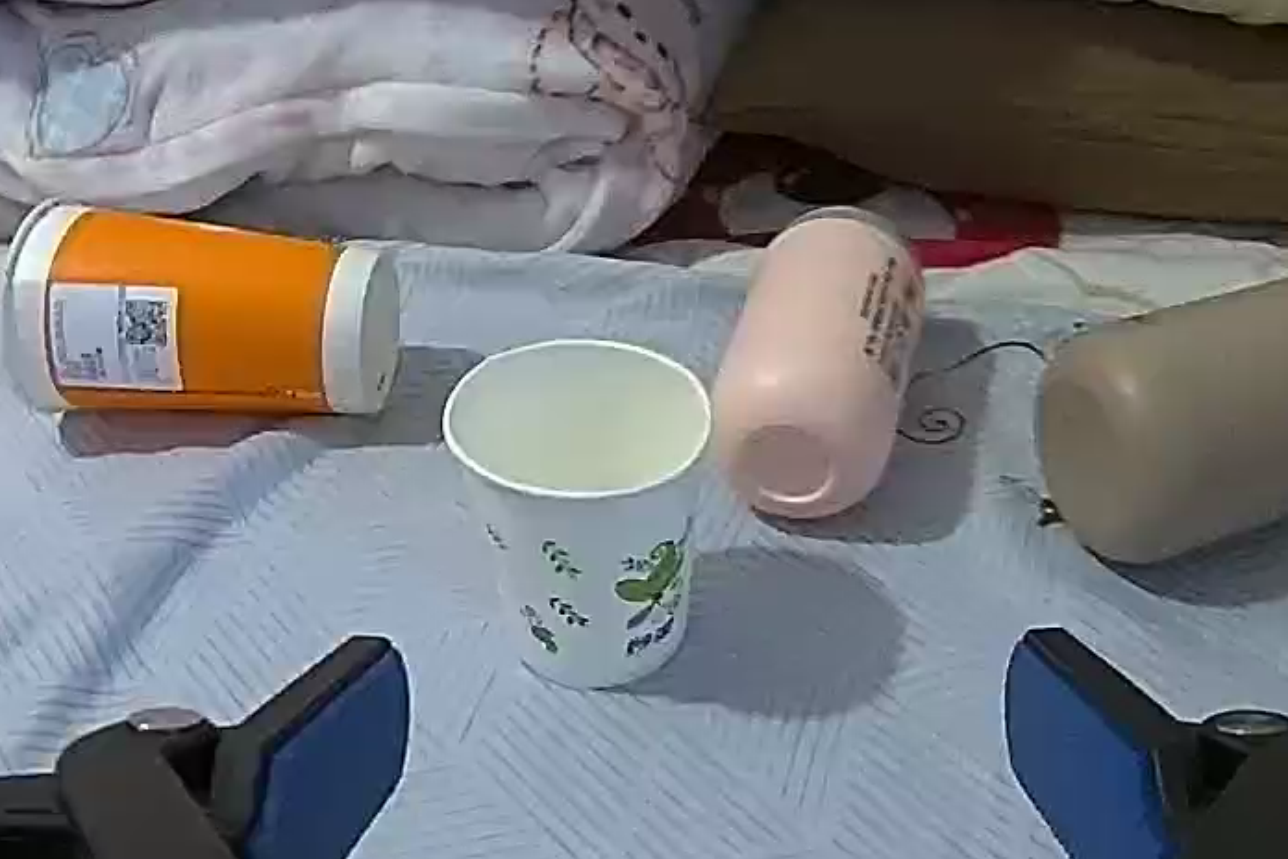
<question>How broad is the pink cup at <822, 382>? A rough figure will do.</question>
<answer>6 centimetres</answer>
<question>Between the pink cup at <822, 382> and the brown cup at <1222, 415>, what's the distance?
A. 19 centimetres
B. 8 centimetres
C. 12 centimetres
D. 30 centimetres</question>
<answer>C.</answer>
